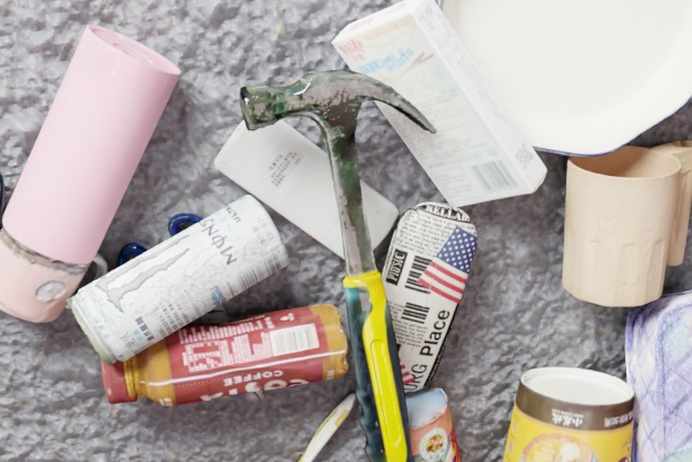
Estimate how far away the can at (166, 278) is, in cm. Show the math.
Opposite edges: (84, 334), (275, 225)
Actual size: about 15.3 cm
Apparent size = sqrt((275 - 84)^2 + (334 - 225)^2) = 220 px
Focal length: about 1020 px
Distance from the camera = focal length * actual size / apparent size = 1020 * 15.3 / 220 = 70.9 cm
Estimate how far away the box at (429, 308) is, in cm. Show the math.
Opposite edges: (457, 208), (406, 391)
Actual size: about 14.8 cm
Apparent size = sqrt((457 - 406)^2 + (391 - 208)^2) = 190 px
Distance from the camera = focal length * actual size / apparent size = 1020 * 14.8 / 190 = 79.5 cm
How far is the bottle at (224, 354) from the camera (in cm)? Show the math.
Opposite edges: (102, 380), (346, 337)
Actual size: about 18.3 cm
Apparent size = sqrt((346 - 102)^2 + (380 - 337)^2) = 248 px
Distance from the camera = focal length * actual size / apparent size = 1020 * 18.3 / 248 = 75.3 cm
